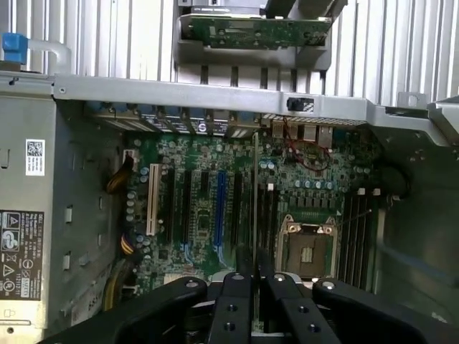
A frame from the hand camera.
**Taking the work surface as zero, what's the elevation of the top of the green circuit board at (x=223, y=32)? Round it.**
3 inches

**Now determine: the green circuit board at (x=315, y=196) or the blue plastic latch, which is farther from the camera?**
the green circuit board

